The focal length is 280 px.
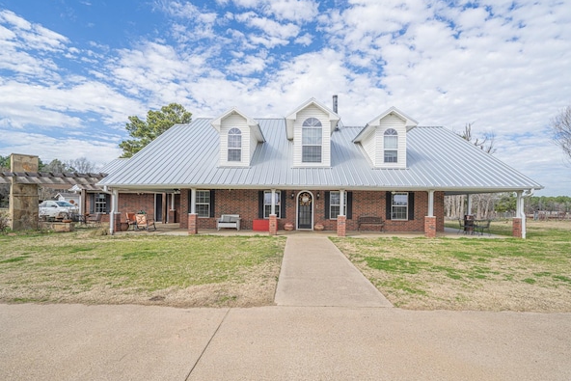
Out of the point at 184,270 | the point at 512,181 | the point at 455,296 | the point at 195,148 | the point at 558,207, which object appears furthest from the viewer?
the point at 558,207

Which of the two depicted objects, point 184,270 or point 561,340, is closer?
point 561,340

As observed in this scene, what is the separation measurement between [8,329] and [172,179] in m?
10.8

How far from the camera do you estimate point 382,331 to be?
3999 mm

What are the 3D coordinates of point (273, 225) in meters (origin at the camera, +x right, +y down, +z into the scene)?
(-0.60, 1.77, 14.42)

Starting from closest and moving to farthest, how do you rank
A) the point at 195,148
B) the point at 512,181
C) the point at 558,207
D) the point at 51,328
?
1. the point at 51,328
2. the point at 512,181
3. the point at 195,148
4. the point at 558,207

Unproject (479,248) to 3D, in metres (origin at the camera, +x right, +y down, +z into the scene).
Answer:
(7.65, 2.27, 10.85)

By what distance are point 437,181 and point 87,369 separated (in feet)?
49.3

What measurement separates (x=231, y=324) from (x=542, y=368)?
12.7 feet

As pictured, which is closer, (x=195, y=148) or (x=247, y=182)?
(x=247, y=182)

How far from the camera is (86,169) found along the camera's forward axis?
69.9m

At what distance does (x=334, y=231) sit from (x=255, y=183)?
540 centimetres

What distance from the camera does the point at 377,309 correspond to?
15.7 feet

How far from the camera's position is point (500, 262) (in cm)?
835

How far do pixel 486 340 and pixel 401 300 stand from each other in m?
1.52

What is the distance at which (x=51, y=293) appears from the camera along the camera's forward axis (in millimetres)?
5468

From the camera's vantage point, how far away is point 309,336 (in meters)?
3.86

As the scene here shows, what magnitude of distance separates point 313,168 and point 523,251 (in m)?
9.70

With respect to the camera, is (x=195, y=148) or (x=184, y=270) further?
(x=195, y=148)

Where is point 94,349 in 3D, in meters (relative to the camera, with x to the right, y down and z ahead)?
(-2.36, 1.97, 3.56)

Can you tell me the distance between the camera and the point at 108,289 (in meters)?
5.70

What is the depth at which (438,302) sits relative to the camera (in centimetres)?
505

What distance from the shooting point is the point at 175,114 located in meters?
34.2
